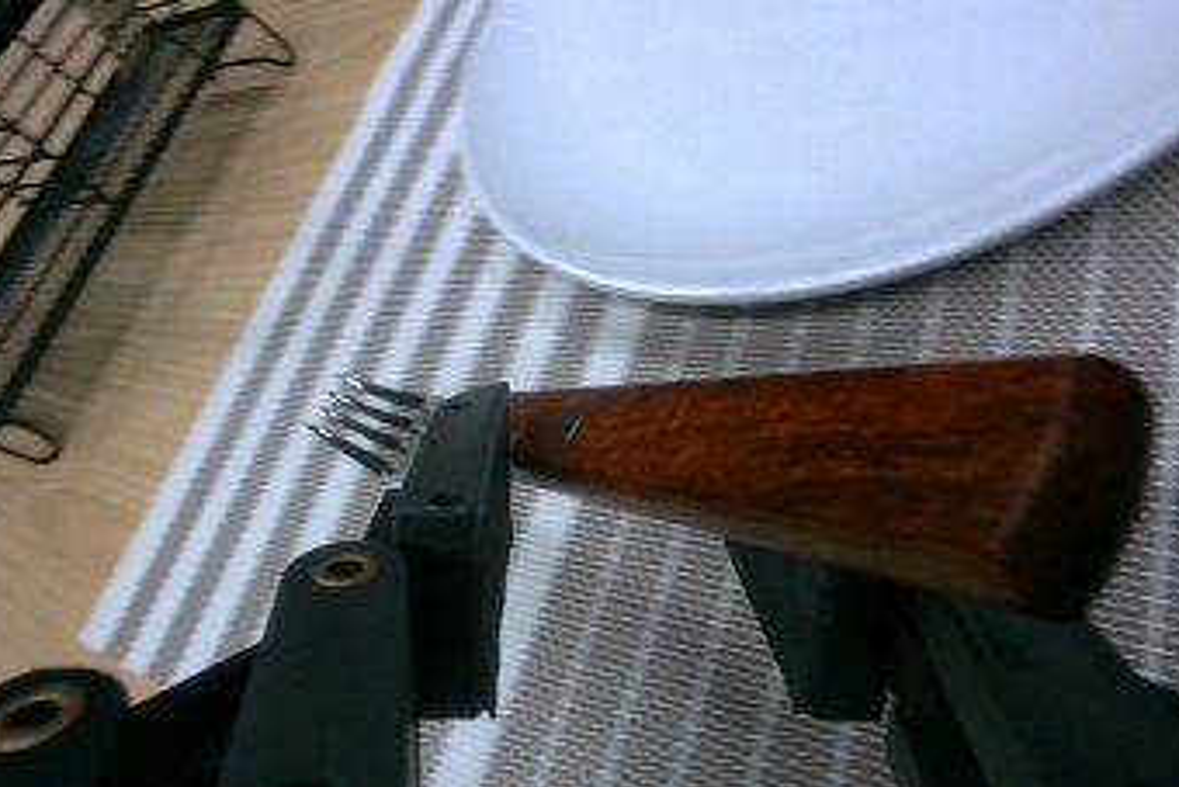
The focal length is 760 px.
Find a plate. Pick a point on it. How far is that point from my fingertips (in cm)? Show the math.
Where the fingertips would meet: pixel (605, 473), depth ≈ 11.2 cm
Plate: pixel (854, 140), depth ≈ 17.4 cm
Ahead = object depth − fingertip depth = 17.4 − 11.2 = 6.2 cm
Right of the fingertips ≈ 6.3 cm
Down from the fingertips ≈ -7.3 cm
Distance = √(ahead² + right² + down²) = √(6.2² + 6.3² + (-7.3)²) = 11.5 cm
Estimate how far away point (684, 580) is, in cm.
14.9
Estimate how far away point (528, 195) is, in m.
0.20
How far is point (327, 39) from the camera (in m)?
0.34
